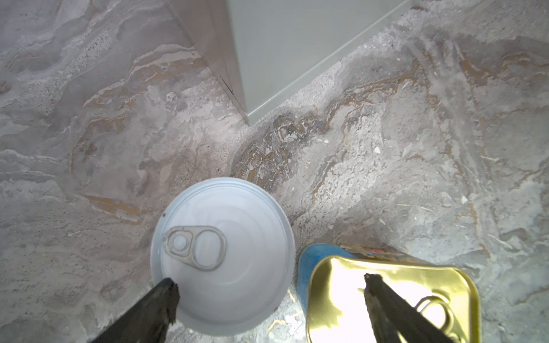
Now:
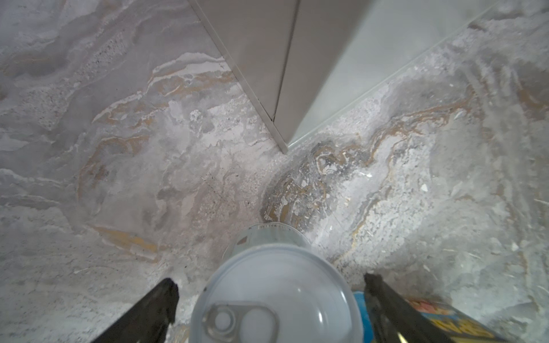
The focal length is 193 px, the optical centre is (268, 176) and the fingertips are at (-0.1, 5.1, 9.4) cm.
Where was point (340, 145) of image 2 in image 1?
[299, 116]
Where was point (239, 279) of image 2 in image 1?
[193, 208]
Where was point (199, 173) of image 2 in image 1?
[174, 146]
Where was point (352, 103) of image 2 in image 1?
[306, 77]
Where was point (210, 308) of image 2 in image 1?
[169, 232]
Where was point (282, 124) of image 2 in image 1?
[236, 92]
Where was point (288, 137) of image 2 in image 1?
[245, 106]
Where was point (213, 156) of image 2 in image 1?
[186, 131]
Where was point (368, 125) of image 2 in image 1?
[323, 97]
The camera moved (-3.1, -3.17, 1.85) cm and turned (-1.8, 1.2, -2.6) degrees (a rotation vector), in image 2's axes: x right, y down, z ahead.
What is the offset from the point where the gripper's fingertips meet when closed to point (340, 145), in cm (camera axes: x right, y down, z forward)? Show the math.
Match in image 1: (299, 116)
Lens distortion: small
With the camera's turn undone = (299, 116) rotated by (1.8, -1.2, 2.6) degrees = (298, 111)
Disparity in x = 298 - 340 = -42 px
Pixels from centre = 298 - 268 = 30 px
Depth = (focal length * move right - pixels from centre * move ahead) / disparity = (193 * (-3.1) - 30 * 1.85) / (-42) = (-598.3 - 55.5) / (-42) = -653.8 / (-42) = 15.6 cm
Right of the camera ~ 5.8 cm
Down from the camera ~ -2.3 cm
Offset = (right, down, depth) - fingertips = (5.8, -2.3, 15.6) - (-0.1, 5.1, 9.4) = (5.9, -7.4, 6.2) cm
Would closing now pinch that exact spot? no
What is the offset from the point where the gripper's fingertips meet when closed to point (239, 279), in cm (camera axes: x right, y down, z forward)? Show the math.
Match in image 1: (193, 208)
Lens distortion: small
With the camera's turn undone = (193, 208) rotated by (1.8, -1.2, 2.6) degrees = (187, 199)
Disparity in y = 199 - 279 = -80 px
Pixels from centre = 199 - 176 = 23 px
Depth = (focal length * move down - pixels from centre * move ahead) / disparity = (193 * (-3.17) - 23 * 1.85) / (-80) = (-611.81 - 42.55) / (-80) = -654.36 / (-80) = 8.2 cm
Right of the camera ~ -1.2 cm
Down from the camera ~ 4.1 cm
Offset = (right, down, depth) - fingertips = (-1.2, 4.1, 8.2) - (-0.1, 5.1, 9.4) = (-1.1, -1.0, -1.2) cm
Would closing now pinch that exact spot? maybe
